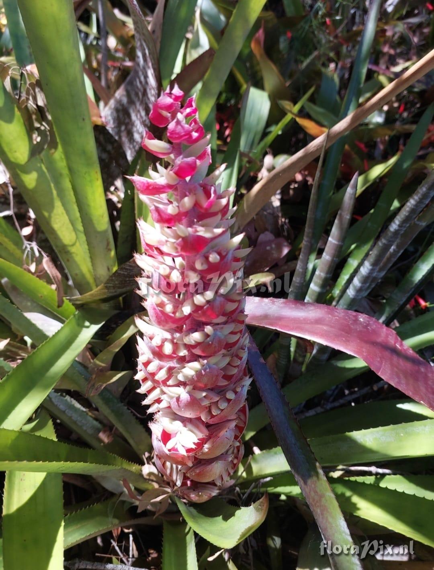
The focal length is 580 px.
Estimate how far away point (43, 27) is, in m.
0.355
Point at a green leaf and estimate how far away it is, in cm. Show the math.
Pixel: (384, 201)
Edge pixels: (334, 295), (432, 103)
Span in pixels = √((432 - 334)² + (295 - 103)²) = 216 px
Actual span ≈ 19.6 cm
Depth = focal length · actual span / span in pixels = 580 · 19.6 / 216 = 52.6 cm
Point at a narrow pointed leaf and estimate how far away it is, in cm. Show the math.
Pixel: (224, 519)
Edge pixels: (186, 519), (263, 519)
Span in pixels = 263 - 186 = 77 px
Actual span ≈ 5.3 cm
Depth = focal length · actual span / span in pixels = 580 · 5.3 / 77 = 39.9 cm
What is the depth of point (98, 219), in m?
0.459
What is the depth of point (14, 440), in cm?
33.3
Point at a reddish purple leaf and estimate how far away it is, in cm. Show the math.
Pixel: (349, 340)
Edge pixels: (248, 297), (433, 379)
Span in pixels = √((433 - 248)² + (379 - 297)²) = 202 px
Actual span ≈ 12.1 cm
Depth = focal length · actual span / span in pixels = 580 · 12.1 / 202 = 34.7 cm
